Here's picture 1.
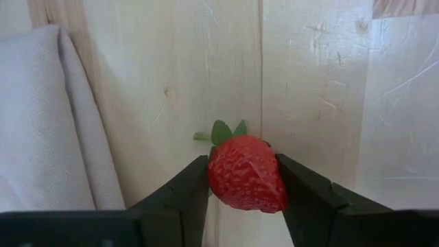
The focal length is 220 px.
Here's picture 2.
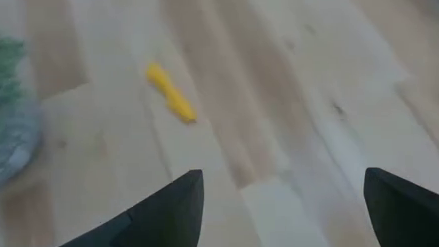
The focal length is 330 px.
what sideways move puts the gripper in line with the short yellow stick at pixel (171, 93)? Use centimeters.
8.2 to the left
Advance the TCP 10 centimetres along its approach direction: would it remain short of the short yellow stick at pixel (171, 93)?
Yes
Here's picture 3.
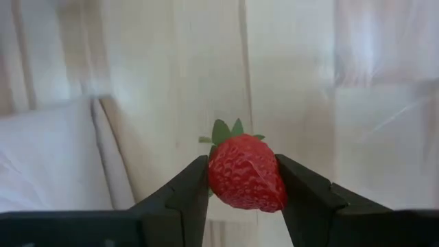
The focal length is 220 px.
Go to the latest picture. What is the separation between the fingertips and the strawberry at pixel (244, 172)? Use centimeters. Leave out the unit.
2.4
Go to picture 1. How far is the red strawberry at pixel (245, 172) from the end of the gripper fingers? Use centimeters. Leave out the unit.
2.1
